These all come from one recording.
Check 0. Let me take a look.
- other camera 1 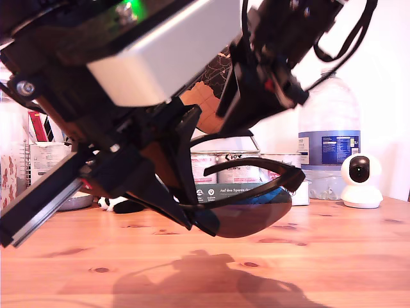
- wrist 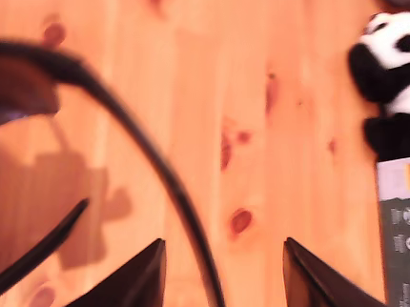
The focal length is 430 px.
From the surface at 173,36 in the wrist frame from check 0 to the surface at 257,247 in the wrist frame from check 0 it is 17.7 centimetres.
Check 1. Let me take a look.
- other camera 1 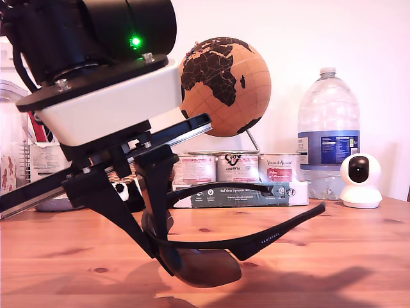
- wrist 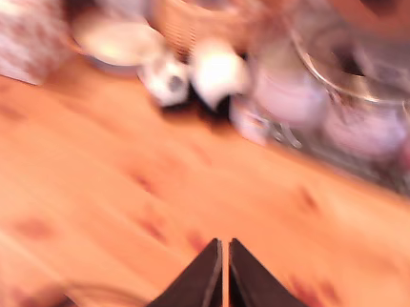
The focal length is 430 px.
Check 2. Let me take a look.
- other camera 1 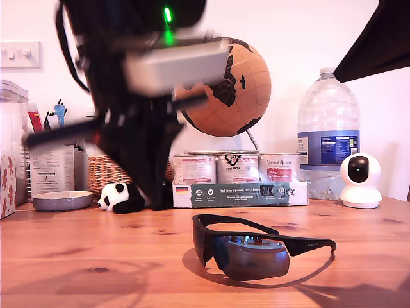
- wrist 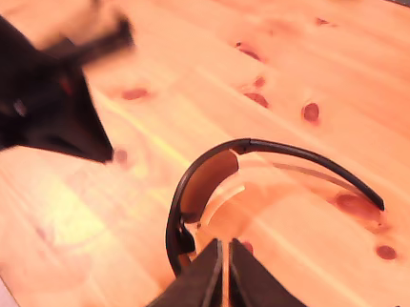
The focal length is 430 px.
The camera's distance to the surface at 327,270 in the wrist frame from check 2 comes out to 31.3 centimetres.
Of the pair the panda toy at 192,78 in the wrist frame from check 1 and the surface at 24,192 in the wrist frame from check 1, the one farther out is the panda toy at 192,78 in the wrist frame from check 1.
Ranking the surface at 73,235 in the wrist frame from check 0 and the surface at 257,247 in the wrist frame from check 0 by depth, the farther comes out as the surface at 257,247 in the wrist frame from check 0.
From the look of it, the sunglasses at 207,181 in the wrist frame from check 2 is 35.5 centimetres from the camera.
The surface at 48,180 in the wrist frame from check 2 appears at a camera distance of 41.7 centimetres.
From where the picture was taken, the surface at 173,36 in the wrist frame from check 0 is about 32.9 centimetres away.
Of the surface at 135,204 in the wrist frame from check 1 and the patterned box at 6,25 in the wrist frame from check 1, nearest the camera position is the surface at 135,204 in the wrist frame from check 1.
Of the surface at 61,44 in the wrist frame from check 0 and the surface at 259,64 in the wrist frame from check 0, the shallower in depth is the surface at 61,44 in the wrist frame from check 0.
